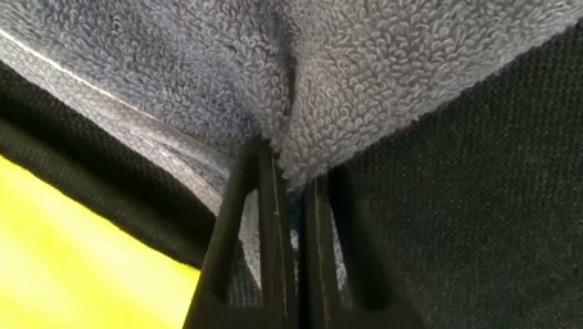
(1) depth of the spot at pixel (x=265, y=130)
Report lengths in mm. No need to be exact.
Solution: 125 millimetres.
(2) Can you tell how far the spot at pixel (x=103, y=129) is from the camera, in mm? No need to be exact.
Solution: 125 millimetres.
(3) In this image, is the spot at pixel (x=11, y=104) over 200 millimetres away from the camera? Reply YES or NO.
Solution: NO.
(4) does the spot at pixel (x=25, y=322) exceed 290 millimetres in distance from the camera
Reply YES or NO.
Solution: NO.
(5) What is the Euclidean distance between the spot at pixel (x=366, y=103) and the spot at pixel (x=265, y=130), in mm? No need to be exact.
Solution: 25 millimetres.
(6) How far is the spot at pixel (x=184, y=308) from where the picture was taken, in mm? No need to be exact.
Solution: 135 millimetres.
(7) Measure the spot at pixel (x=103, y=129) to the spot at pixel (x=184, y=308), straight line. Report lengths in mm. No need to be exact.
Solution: 54 millimetres.
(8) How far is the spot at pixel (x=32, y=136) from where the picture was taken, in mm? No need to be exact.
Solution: 121 millimetres.
